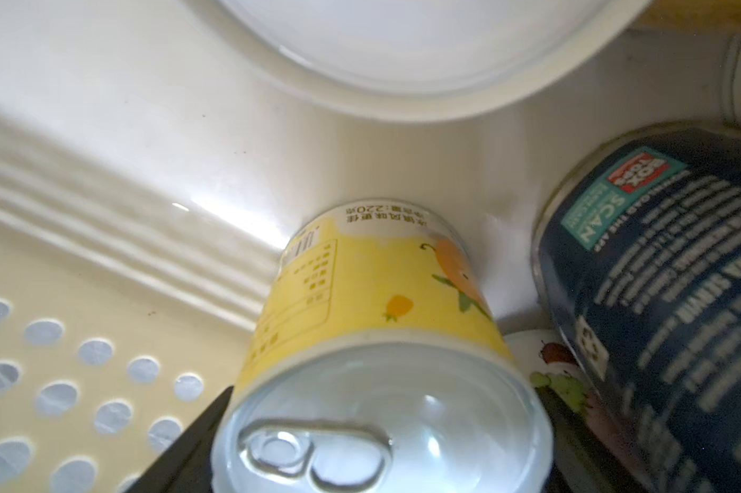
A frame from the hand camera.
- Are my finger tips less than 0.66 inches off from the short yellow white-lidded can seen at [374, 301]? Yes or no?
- No
